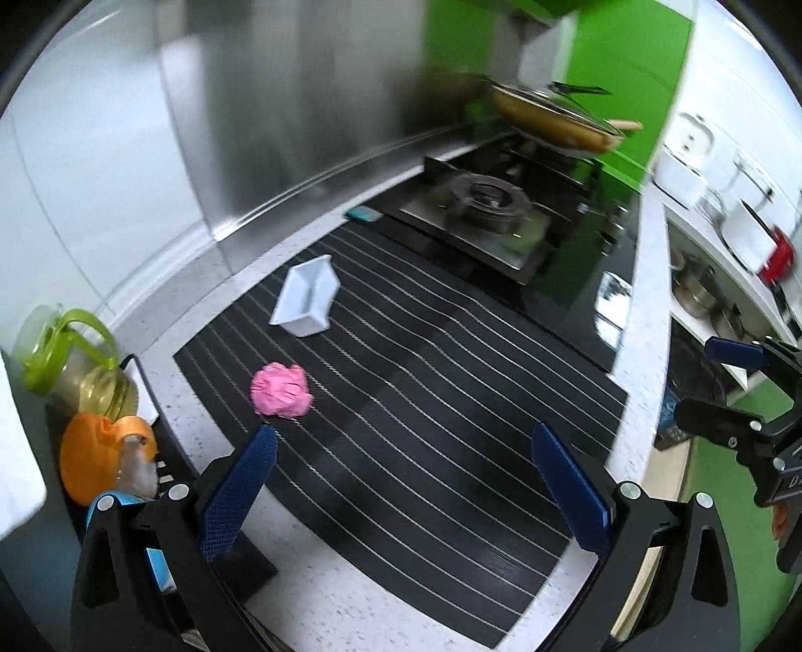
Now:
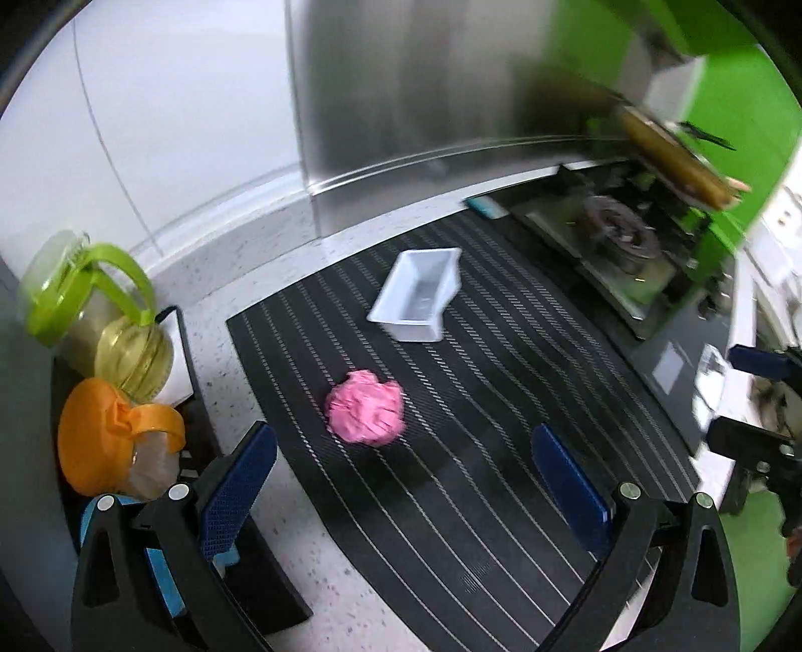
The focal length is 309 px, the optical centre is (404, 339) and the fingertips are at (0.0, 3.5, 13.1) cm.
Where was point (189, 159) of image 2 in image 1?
[121, 234]
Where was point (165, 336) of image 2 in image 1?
[130, 379]
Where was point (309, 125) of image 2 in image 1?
[205, 185]
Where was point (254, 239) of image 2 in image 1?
[182, 287]
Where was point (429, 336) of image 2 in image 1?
[318, 325]
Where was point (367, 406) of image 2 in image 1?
[275, 383]
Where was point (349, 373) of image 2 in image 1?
[264, 367]
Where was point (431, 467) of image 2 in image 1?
[339, 424]
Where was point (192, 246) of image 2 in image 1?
[136, 302]
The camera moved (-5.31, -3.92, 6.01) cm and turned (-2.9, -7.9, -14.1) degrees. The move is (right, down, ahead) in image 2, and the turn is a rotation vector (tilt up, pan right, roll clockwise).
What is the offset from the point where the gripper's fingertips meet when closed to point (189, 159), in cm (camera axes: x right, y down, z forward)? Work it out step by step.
Match in image 1: (121, 234)
Lens distortion: too large to triangulate
Depth ≈ 16.7 cm
Right of the camera ≈ -17.0 cm
Down from the camera ≈ -14.2 cm
From the fingertips = (right, down, depth) - fingertips = (-17.0, -14.2, 16.7) - (0.0, 3.5, 13.1) = (-17.0, -17.7, 3.6) cm
Would closing now pinch that exact spot? no
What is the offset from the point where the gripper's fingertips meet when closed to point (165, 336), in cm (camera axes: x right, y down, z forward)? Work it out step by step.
Match in image 1: (130, 379)
Lens distortion: too large to triangulate
Depth ≈ 22.7 cm
Right of the camera ≈ -22.5 cm
Down from the camera ≈ -0.3 cm
From the fingertips = (right, down, depth) - fingertips = (-22.5, -0.3, 22.7) - (0.0, 3.5, 13.1) = (-22.5, -3.8, 9.6) cm
Would closing now pinch that exact spot? no
